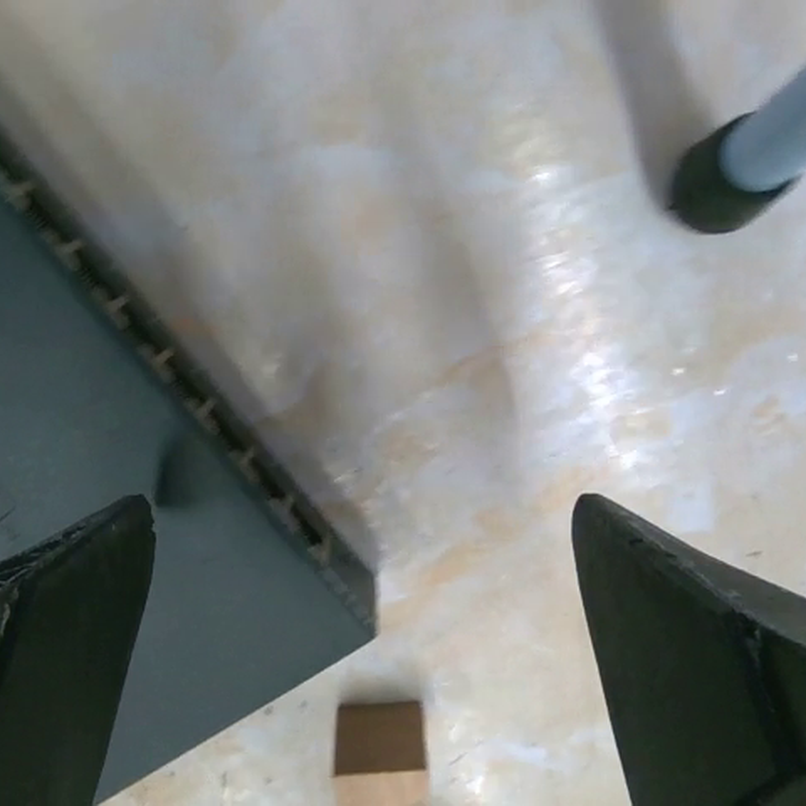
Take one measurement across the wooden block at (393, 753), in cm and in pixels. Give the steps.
Actual span ≈ 2.3 cm
Endpoints: (336, 753), (425, 753)
Span in the image = 425 - 336 = 89 px
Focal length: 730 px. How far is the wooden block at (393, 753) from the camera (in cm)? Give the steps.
Distance = focal length × actual span / span in the image = 730 × 2.3 / 89 = 18.9 cm
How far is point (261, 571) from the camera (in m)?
0.163
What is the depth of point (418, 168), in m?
0.159
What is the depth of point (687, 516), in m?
0.187
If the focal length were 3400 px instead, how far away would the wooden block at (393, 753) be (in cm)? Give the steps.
Distance = focal length × actual span / span in the image = 3400 × 2.3 / 89 = 87.9 cm
